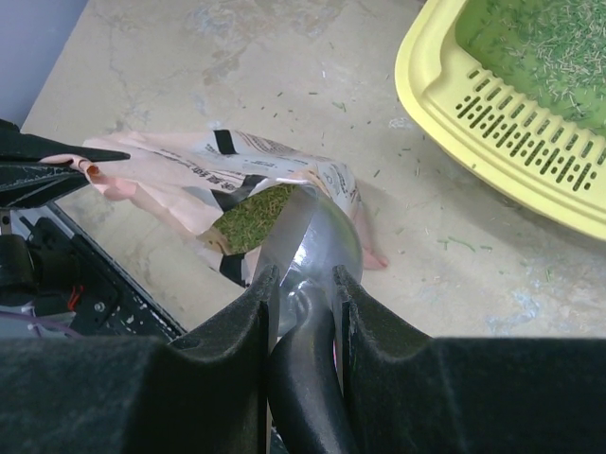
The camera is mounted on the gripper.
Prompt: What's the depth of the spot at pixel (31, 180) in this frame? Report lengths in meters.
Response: 0.219 m

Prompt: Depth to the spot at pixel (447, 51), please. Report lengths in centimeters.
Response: 31.6 cm

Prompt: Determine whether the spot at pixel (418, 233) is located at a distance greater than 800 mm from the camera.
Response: No

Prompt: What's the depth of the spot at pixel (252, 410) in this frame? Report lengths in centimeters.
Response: 7.7 cm

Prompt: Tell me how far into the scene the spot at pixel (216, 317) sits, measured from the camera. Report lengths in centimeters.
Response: 9.3 cm

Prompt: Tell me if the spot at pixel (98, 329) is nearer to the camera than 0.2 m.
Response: No

